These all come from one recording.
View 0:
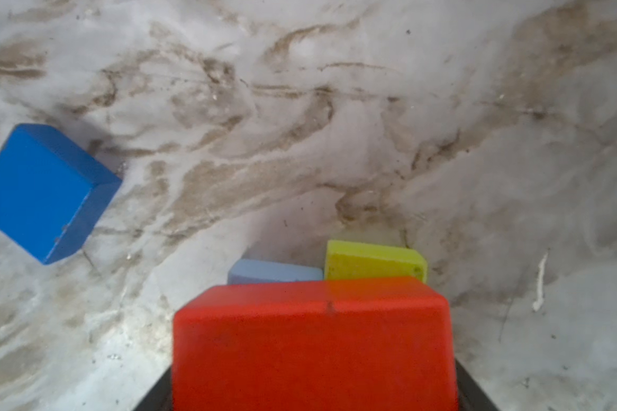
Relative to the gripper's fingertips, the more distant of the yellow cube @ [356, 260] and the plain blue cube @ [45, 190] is the plain blue cube.
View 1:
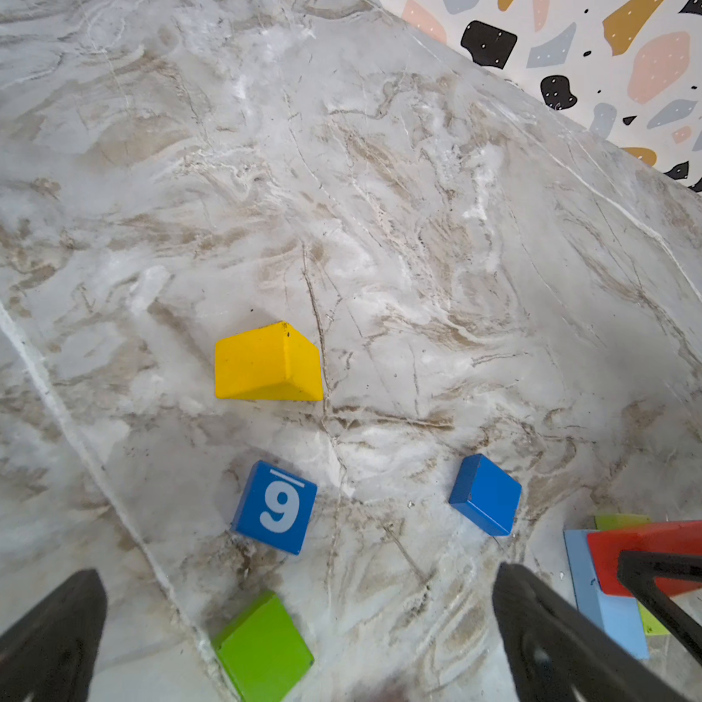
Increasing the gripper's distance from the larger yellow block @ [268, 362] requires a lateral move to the right.
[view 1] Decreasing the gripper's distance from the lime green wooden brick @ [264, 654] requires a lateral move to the left.
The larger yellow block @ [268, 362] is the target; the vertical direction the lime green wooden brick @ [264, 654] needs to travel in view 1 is up.
